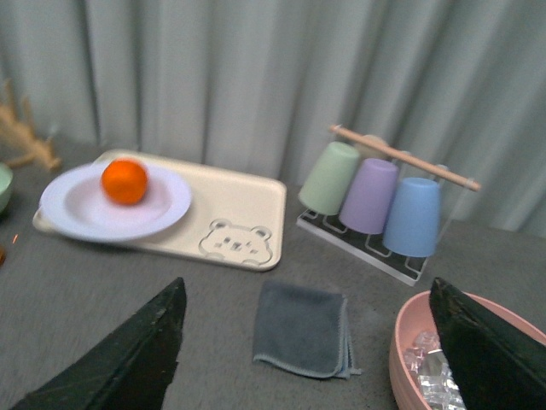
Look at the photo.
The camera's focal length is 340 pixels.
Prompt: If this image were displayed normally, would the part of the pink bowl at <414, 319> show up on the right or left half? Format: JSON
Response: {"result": "right"}

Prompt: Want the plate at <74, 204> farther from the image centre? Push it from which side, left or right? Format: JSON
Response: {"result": "right"}

